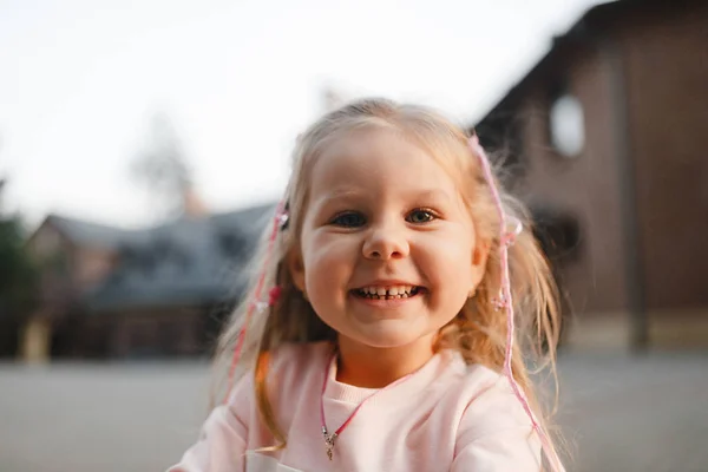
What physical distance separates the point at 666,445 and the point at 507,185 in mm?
1514

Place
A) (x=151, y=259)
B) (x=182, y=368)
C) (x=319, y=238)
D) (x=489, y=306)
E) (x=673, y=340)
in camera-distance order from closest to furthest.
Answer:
(x=319, y=238) < (x=489, y=306) < (x=673, y=340) < (x=182, y=368) < (x=151, y=259)

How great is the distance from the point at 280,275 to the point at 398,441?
54 centimetres

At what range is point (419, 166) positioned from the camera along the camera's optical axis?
131 centimetres

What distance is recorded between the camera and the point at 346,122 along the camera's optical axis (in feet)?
4.57

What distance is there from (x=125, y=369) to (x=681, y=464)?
44.5 feet

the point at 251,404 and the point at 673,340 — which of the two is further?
the point at 673,340

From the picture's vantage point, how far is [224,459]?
1419mm

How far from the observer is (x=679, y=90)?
11023mm

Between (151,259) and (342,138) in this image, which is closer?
(342,138)

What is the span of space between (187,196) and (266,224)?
26843 millimetres

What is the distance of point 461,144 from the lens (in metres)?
1.45

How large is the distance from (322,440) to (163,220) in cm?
2757

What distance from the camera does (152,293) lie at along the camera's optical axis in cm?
2436

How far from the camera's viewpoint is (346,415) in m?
1.30

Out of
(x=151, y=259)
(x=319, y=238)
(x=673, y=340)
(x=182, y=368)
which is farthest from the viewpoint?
(x=151, y=259)

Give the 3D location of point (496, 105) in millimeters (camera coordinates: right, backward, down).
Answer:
(544, -2643, -499)

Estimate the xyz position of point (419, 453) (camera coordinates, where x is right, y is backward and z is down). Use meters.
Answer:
(0.12, -1.25, 0.39)

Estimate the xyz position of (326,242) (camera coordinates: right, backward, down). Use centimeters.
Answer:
(-5, -130, 1)

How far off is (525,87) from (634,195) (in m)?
2.83

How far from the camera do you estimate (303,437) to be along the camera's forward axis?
4.42ft

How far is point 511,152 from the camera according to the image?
2.00 m
